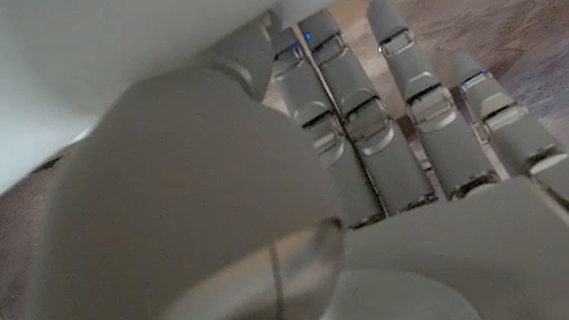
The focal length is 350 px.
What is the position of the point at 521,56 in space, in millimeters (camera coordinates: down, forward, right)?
(-110, 348, 277)

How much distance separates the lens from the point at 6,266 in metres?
0.665

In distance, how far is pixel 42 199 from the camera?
1.983ft

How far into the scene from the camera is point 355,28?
0.418 metres

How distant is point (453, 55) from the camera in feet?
1.235

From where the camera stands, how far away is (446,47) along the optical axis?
1.244ft

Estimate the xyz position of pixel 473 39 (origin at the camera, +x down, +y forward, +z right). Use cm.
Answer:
(-13.3, 36.8, 22.6)

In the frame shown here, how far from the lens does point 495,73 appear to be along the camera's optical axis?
358 mm

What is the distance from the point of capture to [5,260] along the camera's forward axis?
66.3 cm

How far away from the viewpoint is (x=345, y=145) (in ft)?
0.386

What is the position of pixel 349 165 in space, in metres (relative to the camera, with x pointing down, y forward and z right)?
(0.002, 0.114, 0.022)

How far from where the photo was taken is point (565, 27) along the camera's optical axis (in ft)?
1.083
